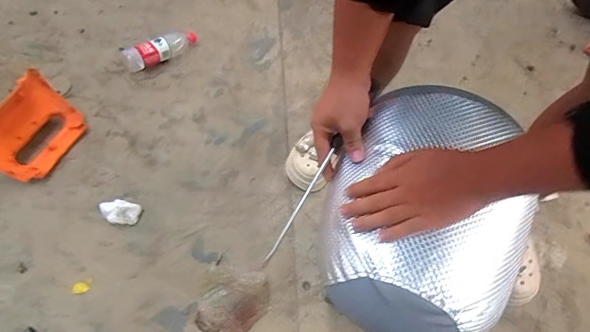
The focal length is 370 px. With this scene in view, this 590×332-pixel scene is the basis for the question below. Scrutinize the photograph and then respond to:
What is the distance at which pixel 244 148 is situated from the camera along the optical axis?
3.204 ft

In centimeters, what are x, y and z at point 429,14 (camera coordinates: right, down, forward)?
(15.9, -18.1, 45.7)

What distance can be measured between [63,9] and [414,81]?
113.4 centimetres

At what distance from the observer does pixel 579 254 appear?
889mm

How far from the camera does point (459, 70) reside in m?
1.168

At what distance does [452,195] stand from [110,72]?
3.289ft

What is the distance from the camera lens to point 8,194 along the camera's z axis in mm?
839

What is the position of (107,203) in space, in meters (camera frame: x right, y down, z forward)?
(-0.426, 0.085, 0.824)

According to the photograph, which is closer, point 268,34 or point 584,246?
point 584,246

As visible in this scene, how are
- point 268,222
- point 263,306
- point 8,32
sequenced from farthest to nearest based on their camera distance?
point 8,32, point 268,222, point 263,306

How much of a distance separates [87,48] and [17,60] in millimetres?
187

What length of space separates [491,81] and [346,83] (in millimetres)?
863

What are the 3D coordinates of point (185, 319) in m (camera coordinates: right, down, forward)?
(-0.225, 0.314, 0.746)

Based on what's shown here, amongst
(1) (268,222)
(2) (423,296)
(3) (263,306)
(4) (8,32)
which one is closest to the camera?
(2) (423,296)

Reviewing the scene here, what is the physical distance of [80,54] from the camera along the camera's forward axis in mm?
1095

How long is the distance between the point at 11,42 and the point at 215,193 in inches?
31.66

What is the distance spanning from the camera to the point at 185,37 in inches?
44.49

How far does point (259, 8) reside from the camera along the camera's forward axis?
1.267 meters

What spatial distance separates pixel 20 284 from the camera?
0.756 m

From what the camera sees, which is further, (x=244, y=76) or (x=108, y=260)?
(x=244, y=76)

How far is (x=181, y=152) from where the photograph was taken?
0.947 m

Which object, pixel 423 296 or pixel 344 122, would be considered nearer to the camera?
pixel 423 296

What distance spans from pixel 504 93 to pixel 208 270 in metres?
0.978
